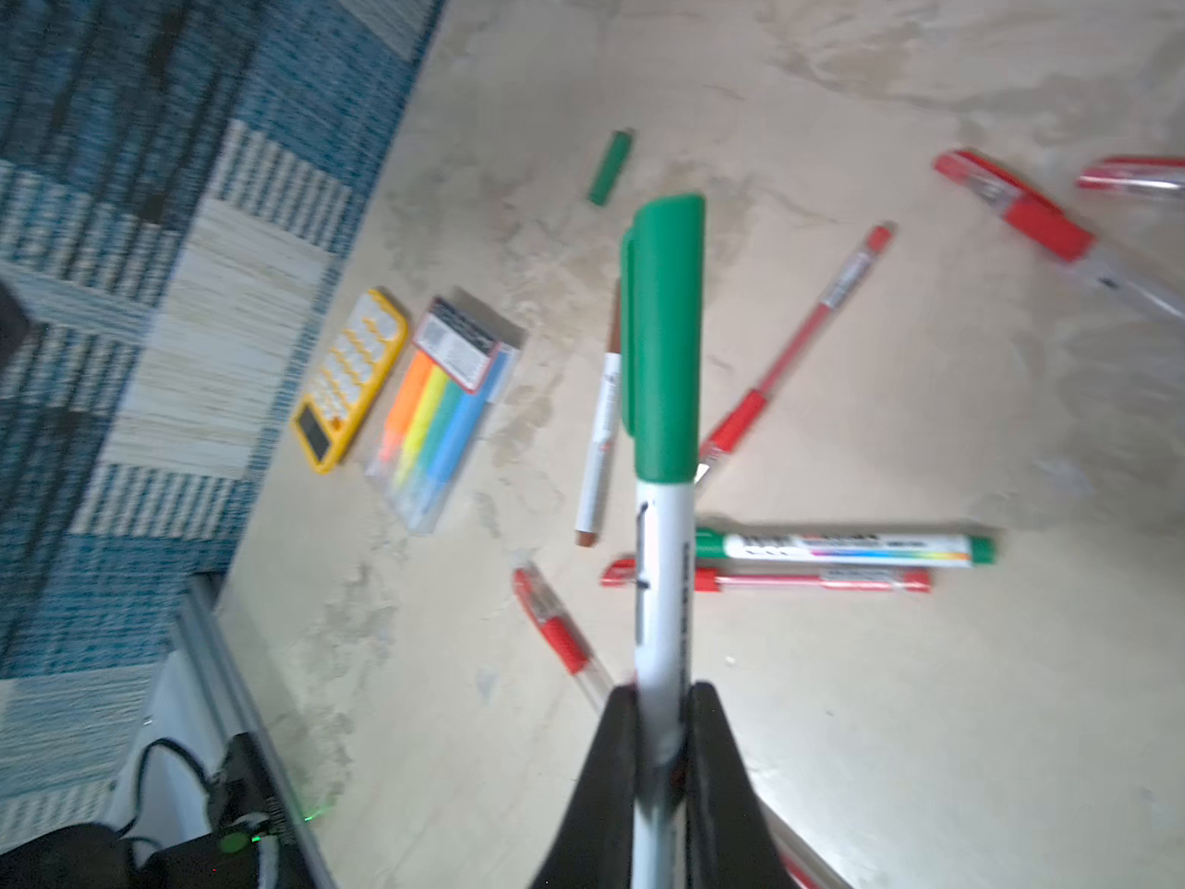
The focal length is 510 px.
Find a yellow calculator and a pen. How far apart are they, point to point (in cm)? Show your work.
Yellow calculator: pixel (341, 390), depth ≈ 43.2 cm
Pen: pixel (1089, 259), depth ≈ 18.6 cm
Offset across the image ≈ 43.0 cm
Depth offset = 43.2 - 18.6 = 24.6 cm
Straight-line distance = √(offset across the image² + depth offset²) = √(43.0² + 24.6²) = 49.5 cm
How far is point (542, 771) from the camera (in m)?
0.270
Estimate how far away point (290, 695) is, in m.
0.413
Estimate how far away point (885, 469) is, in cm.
21.0
